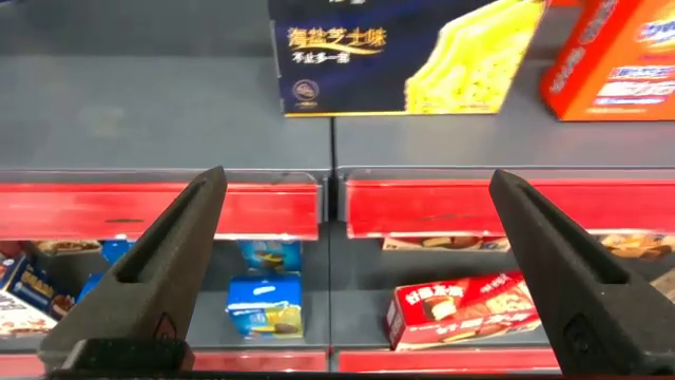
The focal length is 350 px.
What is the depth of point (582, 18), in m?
0.229
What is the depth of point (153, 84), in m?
0.278
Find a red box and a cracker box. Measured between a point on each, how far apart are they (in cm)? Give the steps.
Red box: at (608, 82), depth ≈ 22.9 cm
Cracker box: at (381, 57), depth ≈ 22.2 cm
Gap in the image plane ≈ 15.3 cm
Depth gap = 22.9 - 22.2 = 0.7 cm
Straight-line distance = √(gap in the image plane² + depth gap²) = √(15.3² + 0.7²) = 15.3 cm
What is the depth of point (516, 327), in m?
0.520
